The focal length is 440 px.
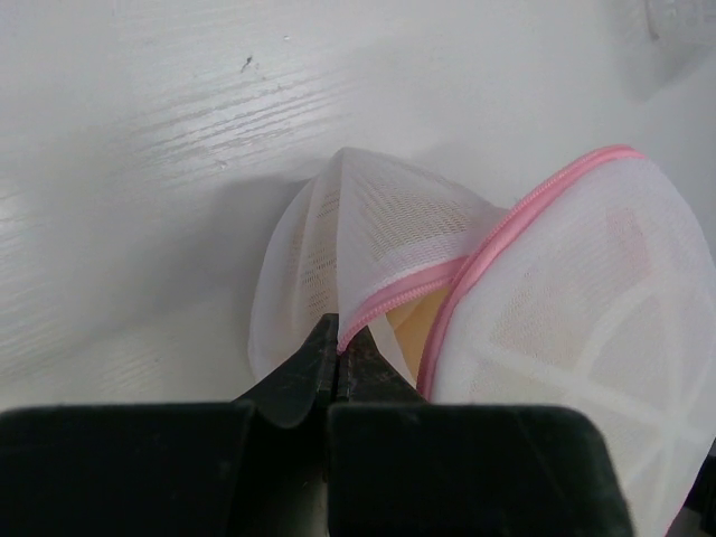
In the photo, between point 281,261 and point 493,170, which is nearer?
point 281,261

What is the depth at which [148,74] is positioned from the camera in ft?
0.565

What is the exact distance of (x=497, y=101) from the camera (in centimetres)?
28.7

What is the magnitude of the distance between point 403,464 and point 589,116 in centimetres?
39.2

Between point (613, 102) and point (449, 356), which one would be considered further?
point (613, 102)

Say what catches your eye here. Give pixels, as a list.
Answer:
- tan bra [405,337]

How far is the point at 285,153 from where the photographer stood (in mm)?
211

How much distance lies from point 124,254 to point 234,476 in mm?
171

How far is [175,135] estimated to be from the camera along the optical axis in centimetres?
18.2

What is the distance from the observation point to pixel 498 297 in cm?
12.1

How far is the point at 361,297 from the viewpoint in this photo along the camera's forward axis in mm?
114

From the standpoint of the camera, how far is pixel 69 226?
16.6 cm

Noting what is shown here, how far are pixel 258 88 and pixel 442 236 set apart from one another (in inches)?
4.96

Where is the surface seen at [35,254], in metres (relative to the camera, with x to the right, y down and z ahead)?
(-0.121, -0.008, 0.161)

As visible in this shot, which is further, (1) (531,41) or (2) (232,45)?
(1) (531,41)

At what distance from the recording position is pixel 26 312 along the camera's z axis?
162 mm

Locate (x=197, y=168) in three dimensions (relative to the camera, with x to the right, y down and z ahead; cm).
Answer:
(-7.1, -4.6, 18.9)

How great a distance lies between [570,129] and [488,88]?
98 mm
